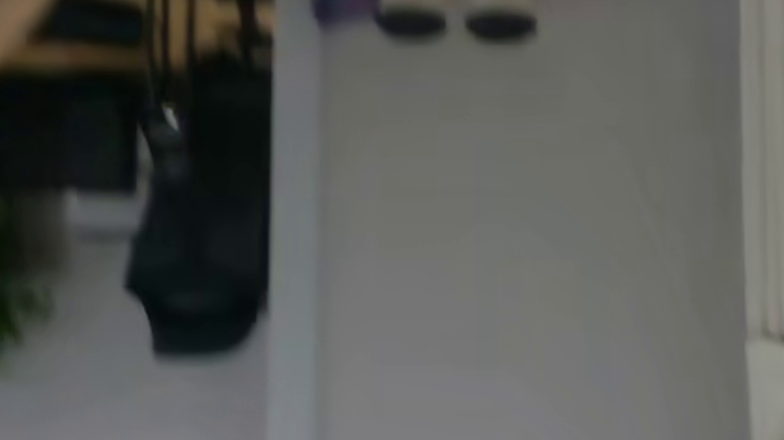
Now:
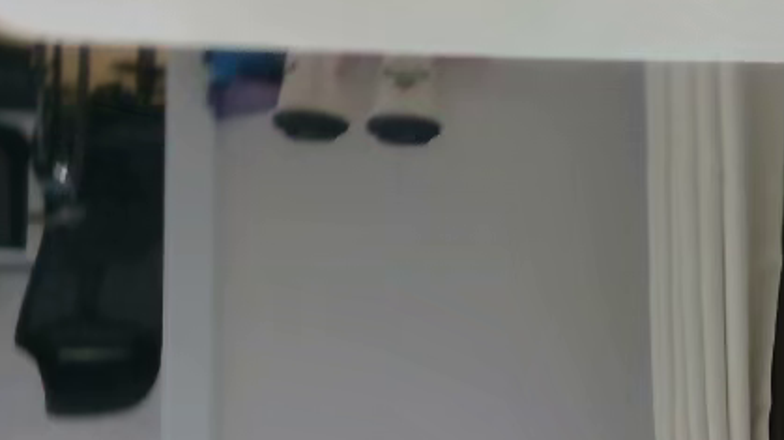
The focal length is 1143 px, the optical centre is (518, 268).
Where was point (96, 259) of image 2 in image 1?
[199, 208]
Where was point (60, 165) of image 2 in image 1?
[168, 108]
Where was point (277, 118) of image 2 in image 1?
[380, 19]
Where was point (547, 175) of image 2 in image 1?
[639, 72]
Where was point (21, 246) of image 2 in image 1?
[131, 192]
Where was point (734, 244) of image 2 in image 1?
out of view
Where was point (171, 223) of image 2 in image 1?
[280, 123]
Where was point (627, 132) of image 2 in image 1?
[719, 29]
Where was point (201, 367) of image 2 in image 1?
[309, 259]
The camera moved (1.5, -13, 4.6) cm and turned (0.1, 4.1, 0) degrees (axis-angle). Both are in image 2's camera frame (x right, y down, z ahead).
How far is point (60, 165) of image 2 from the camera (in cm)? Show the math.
In image 1: (168, 108)
Lens distortion: small
With the camera's turn undone = (168, 108) rotated by (-0.1, -4.1, 0) degrees = (76, 106)
Shift in y = 106 - 165 = -59 px
Pixels from centre = 106 - 268 = -162 px
Depth = (focal length * move down - pixels from centre * move ahead) / shift = (1143 * (-13) - (-162) * 4.6) / (-59) = (-14859 - (-745.2)) / (-59) = -14113.8 / (-59) = 239.2 cm
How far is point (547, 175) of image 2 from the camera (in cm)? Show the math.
In image 1: (639, 72)
Lens distortion: small
With the camera's turn undone = (639, 72) rotated by (-0.1, -4.1, 0) degrees = (557, 75)
Shift in y = 75 - 175 = -100 px
Pixels from centre = 75 - 268 = -193 px
Depth = (focal length * move down - pixels from centre * move ahead) / shift = (1143 * (-13) - (-193) * 4.6) / (-100) = (-14859 - (-887.8)) / (-100) = -13971.2 / (-100) = 139.7 cm
